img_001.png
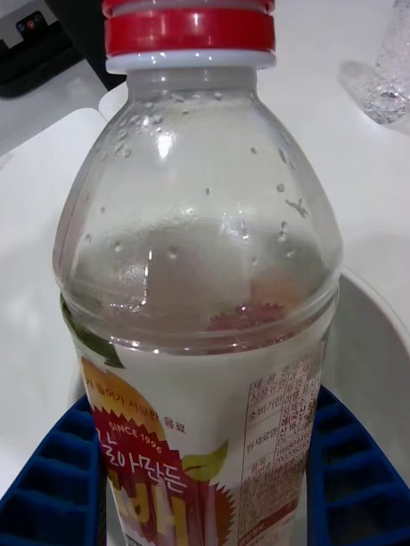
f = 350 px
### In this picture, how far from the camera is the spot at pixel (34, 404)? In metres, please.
0.445 m

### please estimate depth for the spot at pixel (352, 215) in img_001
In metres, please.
0.489 m

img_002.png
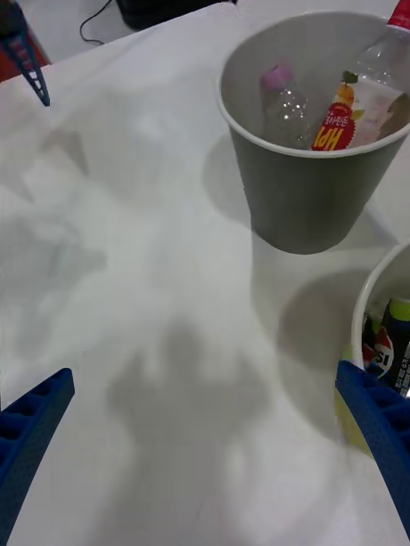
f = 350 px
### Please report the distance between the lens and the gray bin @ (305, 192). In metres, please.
0.354 m

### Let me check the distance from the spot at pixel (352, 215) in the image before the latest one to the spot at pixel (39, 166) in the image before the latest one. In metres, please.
0.526 m

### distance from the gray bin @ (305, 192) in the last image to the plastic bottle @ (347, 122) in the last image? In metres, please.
0.084 m

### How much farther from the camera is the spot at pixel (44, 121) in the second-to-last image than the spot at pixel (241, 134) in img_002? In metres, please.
1.548 m

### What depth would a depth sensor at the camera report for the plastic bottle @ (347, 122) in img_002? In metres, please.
0.354 m

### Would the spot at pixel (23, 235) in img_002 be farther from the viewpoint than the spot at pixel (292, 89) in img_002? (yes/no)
yes

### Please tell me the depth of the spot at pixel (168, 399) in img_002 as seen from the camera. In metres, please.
0.449 m

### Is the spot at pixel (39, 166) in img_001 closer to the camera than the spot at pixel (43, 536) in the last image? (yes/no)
no

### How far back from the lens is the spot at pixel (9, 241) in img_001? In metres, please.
0.557 m

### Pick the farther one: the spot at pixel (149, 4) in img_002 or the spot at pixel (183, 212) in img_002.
the spot at pixel (149, 4) in img_002

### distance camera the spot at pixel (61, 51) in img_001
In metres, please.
1.932 m

